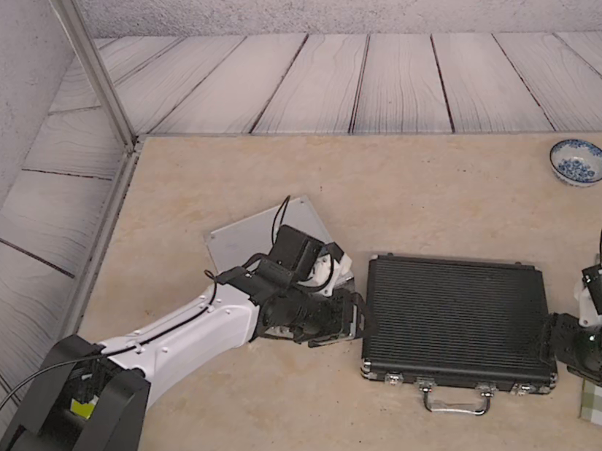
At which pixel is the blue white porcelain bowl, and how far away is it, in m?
(581, 164), 1.157 m
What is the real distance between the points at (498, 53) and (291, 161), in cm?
48.5
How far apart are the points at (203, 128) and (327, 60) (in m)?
0.349
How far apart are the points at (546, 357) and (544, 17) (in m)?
0.639
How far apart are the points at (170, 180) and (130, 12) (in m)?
0.345
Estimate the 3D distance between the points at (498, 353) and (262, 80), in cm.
70.1
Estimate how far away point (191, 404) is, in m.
0.864
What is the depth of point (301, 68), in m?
1.137
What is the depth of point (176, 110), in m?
1.226
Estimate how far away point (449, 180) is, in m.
1.161
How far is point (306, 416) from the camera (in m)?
0.851
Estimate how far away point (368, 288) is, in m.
0.934
